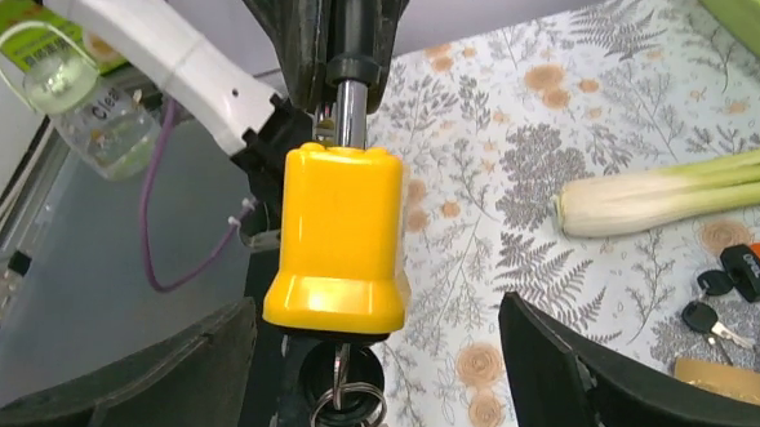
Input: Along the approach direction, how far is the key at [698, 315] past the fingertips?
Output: 127 millimeters
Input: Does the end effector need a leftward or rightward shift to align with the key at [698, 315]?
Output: right
